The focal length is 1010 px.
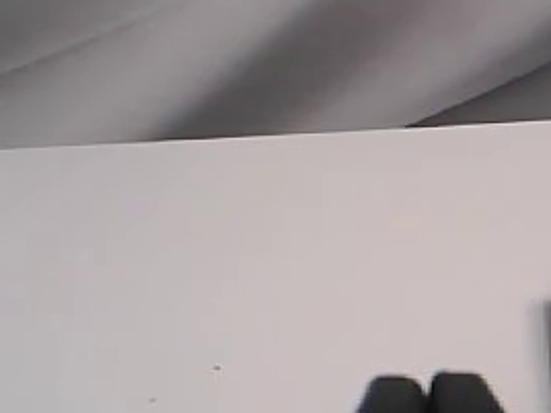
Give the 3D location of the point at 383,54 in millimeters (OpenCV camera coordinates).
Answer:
(86, -122, 804)

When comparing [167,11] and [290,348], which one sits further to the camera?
[167,11]

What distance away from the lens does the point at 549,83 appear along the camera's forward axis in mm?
815

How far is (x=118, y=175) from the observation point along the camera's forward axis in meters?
0.632

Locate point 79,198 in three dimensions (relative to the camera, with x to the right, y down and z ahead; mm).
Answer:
(-113, -5, 616)

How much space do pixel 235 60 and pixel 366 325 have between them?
1.199 ft

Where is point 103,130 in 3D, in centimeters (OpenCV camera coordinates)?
(-13.0, -5.8, 80.8)

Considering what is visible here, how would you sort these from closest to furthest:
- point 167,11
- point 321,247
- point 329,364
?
1. point 329,364
2. point 321,247
3. point 167,11

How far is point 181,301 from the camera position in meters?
0.513

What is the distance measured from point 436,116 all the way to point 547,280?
1.209 feet

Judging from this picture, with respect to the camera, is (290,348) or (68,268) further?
(68,268)

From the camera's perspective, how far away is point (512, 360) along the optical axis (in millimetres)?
435

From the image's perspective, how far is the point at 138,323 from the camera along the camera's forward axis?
1.643 feet

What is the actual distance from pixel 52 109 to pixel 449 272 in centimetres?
41.2

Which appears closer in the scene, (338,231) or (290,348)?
(290,348)

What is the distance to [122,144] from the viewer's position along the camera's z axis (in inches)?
26.63

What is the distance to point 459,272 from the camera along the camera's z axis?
1.633 feet

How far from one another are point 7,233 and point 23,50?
23.4 cm

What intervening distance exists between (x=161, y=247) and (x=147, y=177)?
8.0 centimetres

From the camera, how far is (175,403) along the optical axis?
446mm

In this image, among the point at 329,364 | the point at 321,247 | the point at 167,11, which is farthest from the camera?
the point at 167,11

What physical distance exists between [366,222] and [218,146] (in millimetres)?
138

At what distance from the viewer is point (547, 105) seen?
820mm
